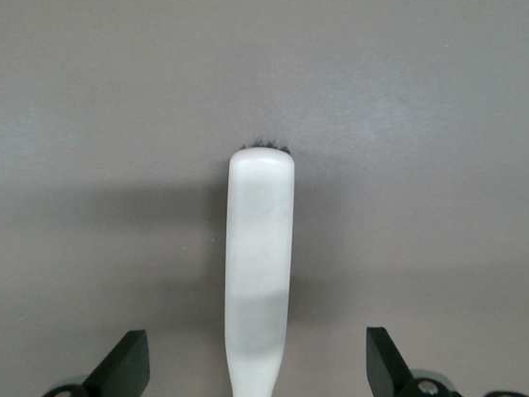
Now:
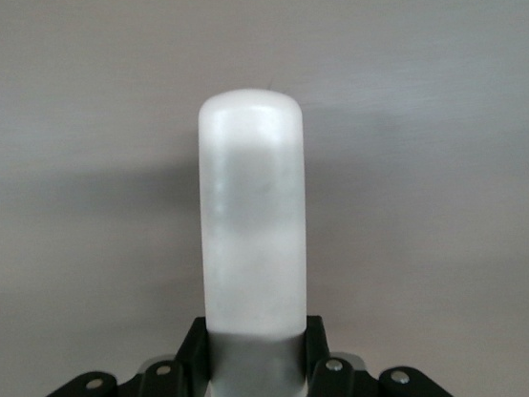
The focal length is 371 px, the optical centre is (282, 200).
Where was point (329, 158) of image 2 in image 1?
[104, 165]
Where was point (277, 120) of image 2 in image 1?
moved
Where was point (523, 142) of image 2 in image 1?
hidden
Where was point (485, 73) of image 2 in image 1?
[226, 101]
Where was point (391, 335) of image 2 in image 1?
[157, 316]
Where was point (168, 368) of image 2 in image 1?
on the gripper
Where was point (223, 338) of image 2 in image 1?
moved
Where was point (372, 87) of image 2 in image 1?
[138, 108]
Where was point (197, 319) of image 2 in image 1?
on the gripper
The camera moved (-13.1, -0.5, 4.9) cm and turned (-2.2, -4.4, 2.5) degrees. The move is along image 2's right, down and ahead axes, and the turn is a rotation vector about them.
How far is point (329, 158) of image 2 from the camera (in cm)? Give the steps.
Match in image 1: (104, 165)
Lens distortion: small
Corrected for the turn = (104, 165) rotated by (2.2, 4.4, -2.5) degrees = (136, 159)
Disparity in x = 136 - 329 = -193 px
Pixels from centre = 136 - 282 = -146 px
Depth = (focal length * move right - pixels from centre * move ahead) / disparity = (371 * (-13.1) - (-146) * 4.9) / (-193) = (-4860.1 - (-715.4)) / (-193) = -4144.7 / (-193) = 21.5 cm
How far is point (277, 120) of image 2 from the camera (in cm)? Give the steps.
Match in image 1: it moved, so can't triangulate
Depth by eye ≈ 12.2 cm
